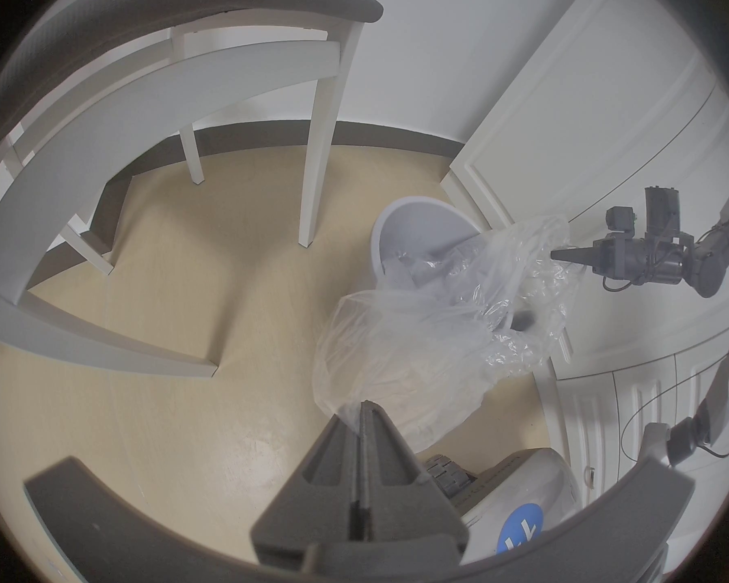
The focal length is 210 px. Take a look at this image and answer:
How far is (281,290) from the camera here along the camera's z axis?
1.350 ft

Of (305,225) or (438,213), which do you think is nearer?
(438,213)

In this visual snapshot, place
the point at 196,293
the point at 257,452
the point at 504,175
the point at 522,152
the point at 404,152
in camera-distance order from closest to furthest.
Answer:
1. the point at 257,452
2. the point at 196,293
3. the point at 522,152
4. the point at 504,175
5. the point at 404,152

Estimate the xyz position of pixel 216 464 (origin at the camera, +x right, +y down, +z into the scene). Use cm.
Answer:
(-26.2, 31.0, 25.2)

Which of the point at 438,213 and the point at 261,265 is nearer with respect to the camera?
the point at 438,213

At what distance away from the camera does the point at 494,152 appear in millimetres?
502

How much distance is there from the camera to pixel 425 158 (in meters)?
0.809

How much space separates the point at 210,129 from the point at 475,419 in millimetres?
1059

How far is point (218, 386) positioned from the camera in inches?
12.12

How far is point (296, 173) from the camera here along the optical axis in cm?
54.8

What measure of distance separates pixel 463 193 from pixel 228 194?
737 millimetres

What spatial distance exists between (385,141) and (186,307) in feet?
2.780

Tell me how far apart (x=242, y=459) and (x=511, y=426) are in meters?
0.675

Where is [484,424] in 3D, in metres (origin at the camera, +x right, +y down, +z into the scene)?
(0.314, 0.341, 0.442)

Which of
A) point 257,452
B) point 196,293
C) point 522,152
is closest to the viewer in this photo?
point 257,452

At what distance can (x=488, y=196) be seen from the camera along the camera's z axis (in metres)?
0.574

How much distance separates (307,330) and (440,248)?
294 millimetres

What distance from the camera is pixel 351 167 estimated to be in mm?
629

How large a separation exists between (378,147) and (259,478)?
1.047 metres

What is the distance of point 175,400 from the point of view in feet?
0.882

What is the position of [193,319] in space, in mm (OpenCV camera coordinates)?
(-330, 53, 332)

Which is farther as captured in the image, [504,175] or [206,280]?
[504,175]

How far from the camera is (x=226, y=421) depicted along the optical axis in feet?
0.953
